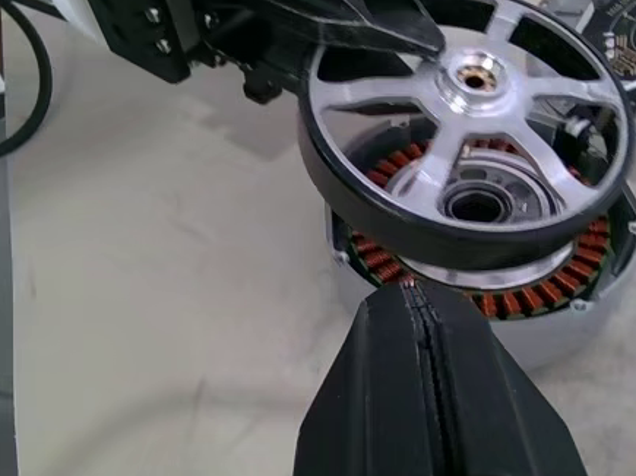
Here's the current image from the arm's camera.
the rotor at [467, 124] camera range: 0.137 m.
viewer distance to point [217, 364]: 0.178 m.
point [608, 339] z distance from camera: 0.163 m.
3D distance between the rotor at [467, 124] and point [63, 465]: 0.144 m.
camera range to point [108, 408]: 0.173 m.
